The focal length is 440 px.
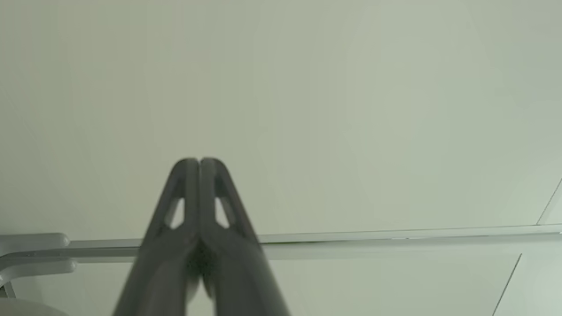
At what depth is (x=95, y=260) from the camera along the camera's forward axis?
90.9cm

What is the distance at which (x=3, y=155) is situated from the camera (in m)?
0.718

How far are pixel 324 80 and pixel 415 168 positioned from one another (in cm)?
26.9

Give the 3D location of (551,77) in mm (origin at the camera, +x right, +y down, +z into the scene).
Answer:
(445, -135, 780)

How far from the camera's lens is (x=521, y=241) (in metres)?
0.995

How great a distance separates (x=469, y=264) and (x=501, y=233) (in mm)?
93

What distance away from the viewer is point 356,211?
2.993ft

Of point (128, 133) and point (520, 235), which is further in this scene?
point (520, 235)

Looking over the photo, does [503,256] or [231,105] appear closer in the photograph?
[231,105]

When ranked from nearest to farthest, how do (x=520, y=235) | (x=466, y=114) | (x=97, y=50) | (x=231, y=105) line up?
(x=97, y=50)
(x=231, y=105)
(x=466, y=114)
(x=520, y=235)

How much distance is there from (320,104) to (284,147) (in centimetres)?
10.3

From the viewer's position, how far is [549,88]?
0.793 metres

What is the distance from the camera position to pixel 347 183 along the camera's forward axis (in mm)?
865

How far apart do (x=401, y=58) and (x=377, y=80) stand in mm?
49

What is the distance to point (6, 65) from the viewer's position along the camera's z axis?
2.043 feet

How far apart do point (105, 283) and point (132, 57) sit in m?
0.572

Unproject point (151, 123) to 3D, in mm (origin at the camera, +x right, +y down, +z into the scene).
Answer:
(-223, -60, 727)

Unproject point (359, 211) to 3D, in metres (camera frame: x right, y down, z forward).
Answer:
(0.155, 0.106, 0.913)

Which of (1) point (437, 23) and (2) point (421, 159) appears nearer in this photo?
(1) point (437, 23)

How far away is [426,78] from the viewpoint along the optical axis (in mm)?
750

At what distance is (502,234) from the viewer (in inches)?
39.22

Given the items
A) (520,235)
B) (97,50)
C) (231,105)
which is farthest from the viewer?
(520,235)

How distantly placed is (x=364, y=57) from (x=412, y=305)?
0.653 meters
